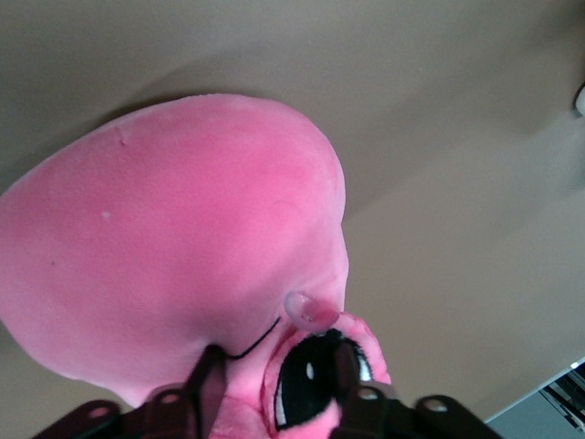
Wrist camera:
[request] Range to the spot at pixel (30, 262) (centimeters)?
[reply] 18.2
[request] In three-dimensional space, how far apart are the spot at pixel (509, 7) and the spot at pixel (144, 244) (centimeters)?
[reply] 29.3
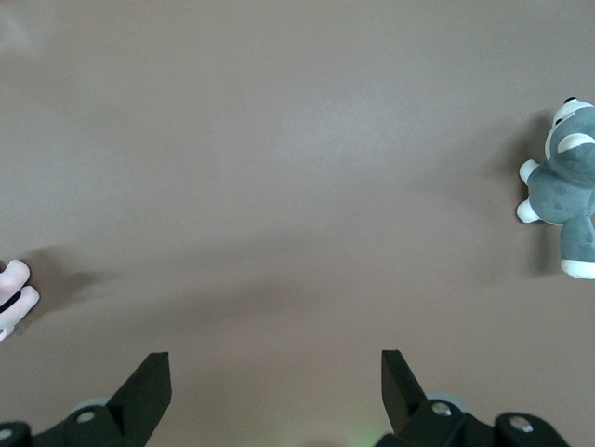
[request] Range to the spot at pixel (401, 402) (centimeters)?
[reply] 12.0
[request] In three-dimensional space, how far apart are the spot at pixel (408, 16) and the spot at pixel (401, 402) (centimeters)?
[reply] 65.7
